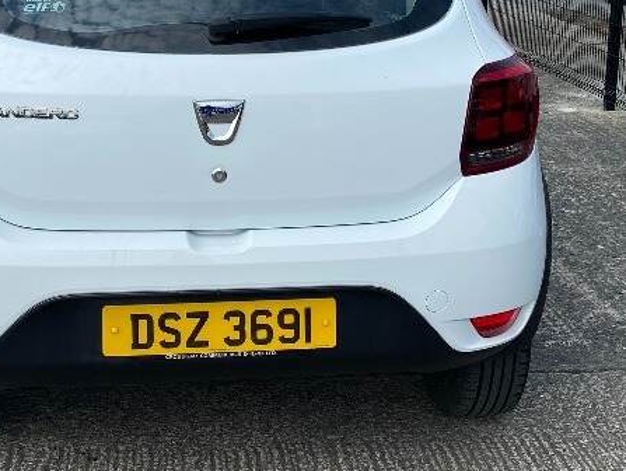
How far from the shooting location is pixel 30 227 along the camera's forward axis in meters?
2.76

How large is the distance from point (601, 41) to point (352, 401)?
626cm

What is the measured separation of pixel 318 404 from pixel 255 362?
83cm

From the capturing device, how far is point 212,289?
2.78 metres

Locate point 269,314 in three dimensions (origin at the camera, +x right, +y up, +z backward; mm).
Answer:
(-102, -182, -2824)

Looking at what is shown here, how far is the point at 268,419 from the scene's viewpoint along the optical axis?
11.7ft

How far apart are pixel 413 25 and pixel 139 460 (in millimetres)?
1384

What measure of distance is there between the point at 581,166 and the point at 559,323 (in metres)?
2.38

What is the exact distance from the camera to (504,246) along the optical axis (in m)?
2.93

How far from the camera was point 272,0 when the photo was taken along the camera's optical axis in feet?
9.39

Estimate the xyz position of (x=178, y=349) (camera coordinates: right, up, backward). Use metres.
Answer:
(-0.31, -0.26, -2.82)

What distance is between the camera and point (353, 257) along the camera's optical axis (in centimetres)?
281

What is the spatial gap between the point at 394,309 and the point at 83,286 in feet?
2.39

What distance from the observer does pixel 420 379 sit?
149 inches

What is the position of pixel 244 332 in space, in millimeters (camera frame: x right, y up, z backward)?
(-161, -225, -2829)

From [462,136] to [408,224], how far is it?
247 mm

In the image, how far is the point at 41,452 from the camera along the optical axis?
11.0 ft

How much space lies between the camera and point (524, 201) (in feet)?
9.82
